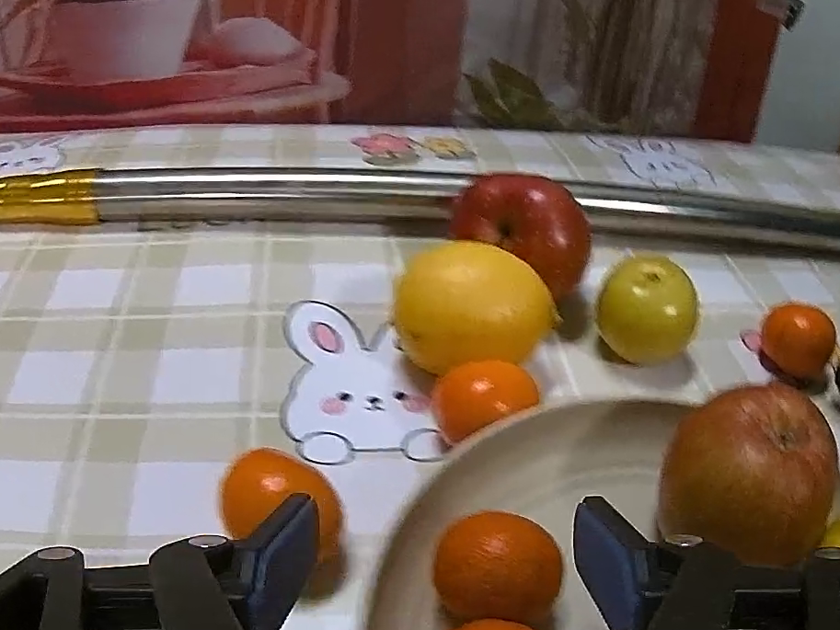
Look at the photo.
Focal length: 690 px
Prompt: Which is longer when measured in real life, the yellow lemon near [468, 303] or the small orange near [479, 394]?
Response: the yellow lemon

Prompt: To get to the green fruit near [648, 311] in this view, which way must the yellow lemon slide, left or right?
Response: right

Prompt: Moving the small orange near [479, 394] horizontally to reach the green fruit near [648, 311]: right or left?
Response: right

